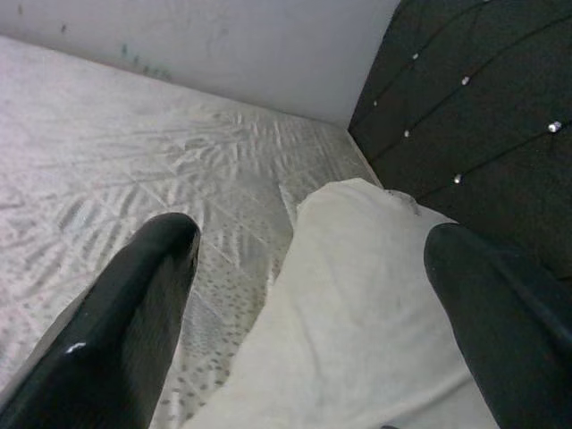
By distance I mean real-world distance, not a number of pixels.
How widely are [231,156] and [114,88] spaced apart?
452 mm

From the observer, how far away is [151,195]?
0.716m

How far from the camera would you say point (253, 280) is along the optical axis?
0.618m

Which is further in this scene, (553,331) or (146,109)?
(146,109)

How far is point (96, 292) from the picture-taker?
6.4cm

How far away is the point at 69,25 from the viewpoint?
1.170 metres

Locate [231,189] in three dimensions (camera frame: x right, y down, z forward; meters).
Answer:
(-0.134, -0.058, 0.827)

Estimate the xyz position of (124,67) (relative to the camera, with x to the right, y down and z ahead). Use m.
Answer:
(-0.572, -0.509, 1.249)

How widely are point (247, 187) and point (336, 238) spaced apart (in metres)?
0.363

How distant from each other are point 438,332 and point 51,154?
76.1cm

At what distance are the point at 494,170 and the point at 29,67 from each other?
1.215 meters

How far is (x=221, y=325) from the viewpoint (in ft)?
1.715

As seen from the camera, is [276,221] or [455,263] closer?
[455,263]

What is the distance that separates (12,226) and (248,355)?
42.2cm

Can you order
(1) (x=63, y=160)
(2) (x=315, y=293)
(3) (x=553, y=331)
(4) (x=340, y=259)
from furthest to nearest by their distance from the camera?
(1) (x=63, y=160) > (4) (x=340, y=259) > (2) (x=315, y=293) > (3) (x=553, y=331)

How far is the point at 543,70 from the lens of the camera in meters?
0.641

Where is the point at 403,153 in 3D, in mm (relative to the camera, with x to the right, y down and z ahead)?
(316, -171, 1012)

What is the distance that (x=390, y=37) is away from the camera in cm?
121.0

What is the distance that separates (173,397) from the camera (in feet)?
1.382

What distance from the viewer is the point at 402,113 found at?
104.8 cm

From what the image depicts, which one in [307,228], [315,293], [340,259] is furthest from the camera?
[307,228]

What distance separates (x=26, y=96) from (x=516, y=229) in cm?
111.6

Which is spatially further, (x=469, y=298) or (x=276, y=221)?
(x=276, y=221)
